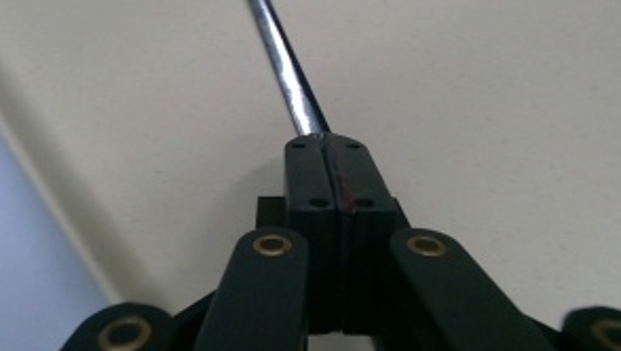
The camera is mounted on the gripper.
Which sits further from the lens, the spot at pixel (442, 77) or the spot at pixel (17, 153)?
Probably the spot at pixel (442, 77).

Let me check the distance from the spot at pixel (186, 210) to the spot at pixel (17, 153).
About 1.7 inches.

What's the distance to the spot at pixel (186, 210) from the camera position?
Around 4.4 inches.

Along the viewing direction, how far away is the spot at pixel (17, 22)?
It's 5.0 inches away.

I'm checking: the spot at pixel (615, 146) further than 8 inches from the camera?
no

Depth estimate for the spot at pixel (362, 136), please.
I'd estimate 4.8 inches.

